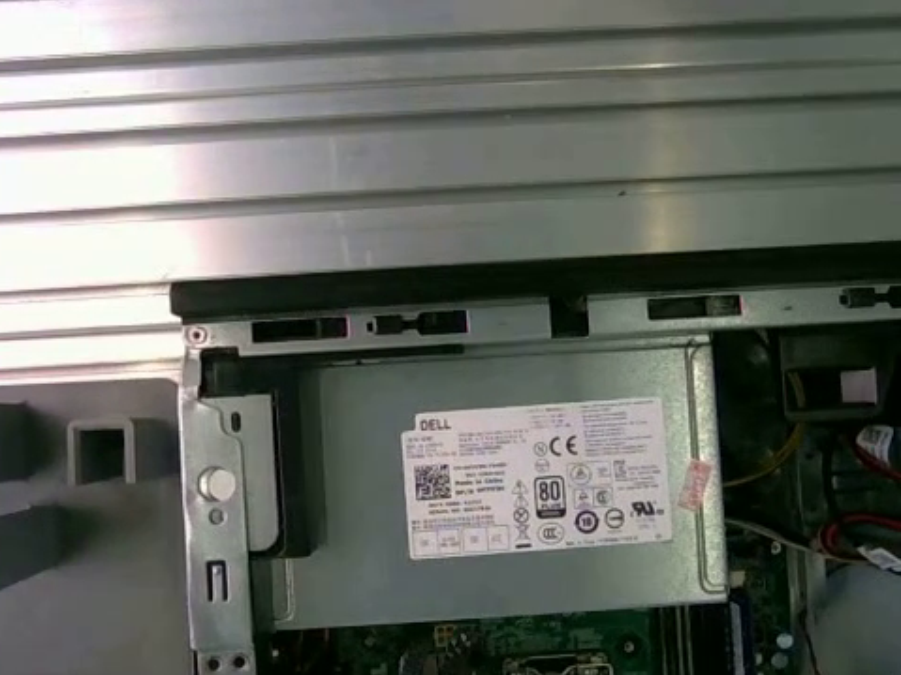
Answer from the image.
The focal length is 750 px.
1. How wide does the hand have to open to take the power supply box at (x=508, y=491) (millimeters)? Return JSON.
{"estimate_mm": 90}
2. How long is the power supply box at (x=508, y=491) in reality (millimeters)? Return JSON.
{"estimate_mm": 137}
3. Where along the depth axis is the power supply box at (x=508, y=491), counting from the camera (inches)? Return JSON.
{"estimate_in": 8.5}
